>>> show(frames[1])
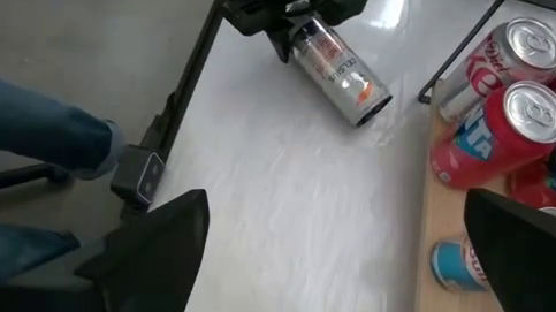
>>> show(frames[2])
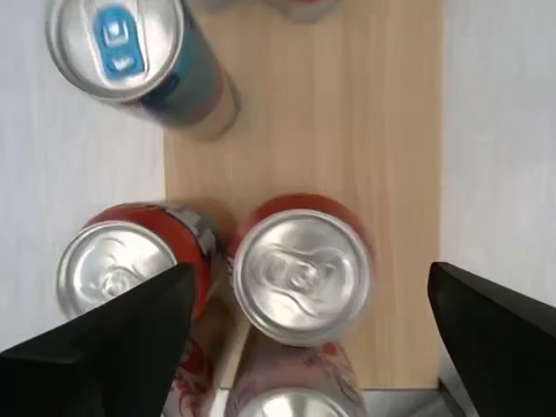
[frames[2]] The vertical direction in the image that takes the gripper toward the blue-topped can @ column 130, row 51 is up.
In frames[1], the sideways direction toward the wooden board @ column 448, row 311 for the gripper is right.
